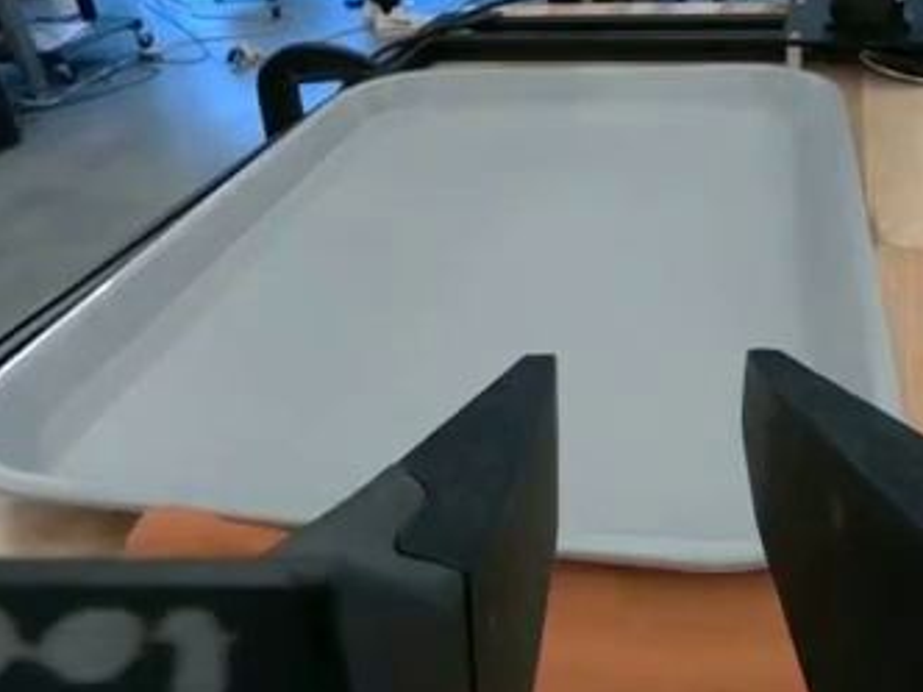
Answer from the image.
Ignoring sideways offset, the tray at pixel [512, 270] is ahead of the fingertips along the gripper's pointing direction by 31.8 cm.
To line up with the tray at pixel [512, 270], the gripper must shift left.
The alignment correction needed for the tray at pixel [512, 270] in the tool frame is 4.3 cm left and 11.3 cm down.
